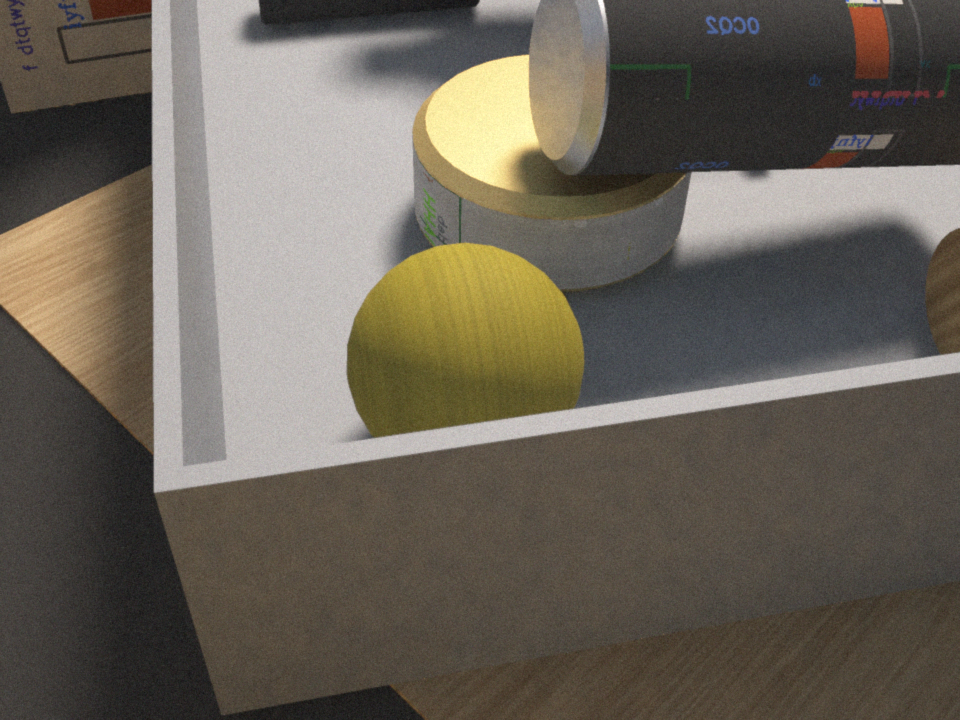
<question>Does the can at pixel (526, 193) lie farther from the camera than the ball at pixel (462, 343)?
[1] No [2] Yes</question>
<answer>2</answer>
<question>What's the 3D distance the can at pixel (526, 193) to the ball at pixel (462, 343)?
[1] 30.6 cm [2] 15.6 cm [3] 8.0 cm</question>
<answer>3</answer>
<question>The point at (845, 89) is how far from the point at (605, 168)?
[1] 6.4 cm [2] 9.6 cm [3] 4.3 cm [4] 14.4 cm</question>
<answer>1</answer>
